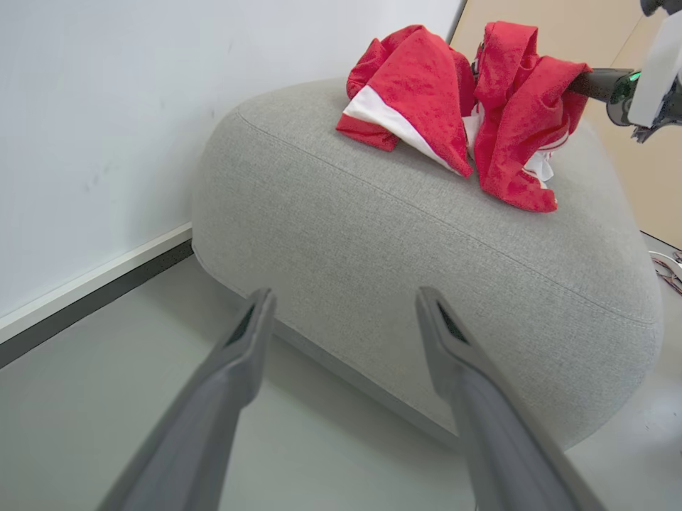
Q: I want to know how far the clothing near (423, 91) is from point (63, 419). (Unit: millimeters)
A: 554
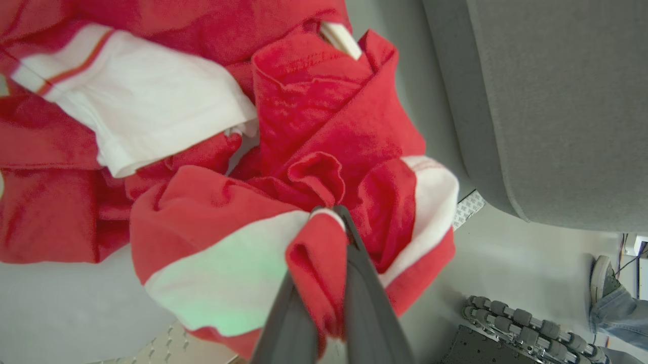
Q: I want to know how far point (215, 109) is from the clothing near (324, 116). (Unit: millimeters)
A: 61
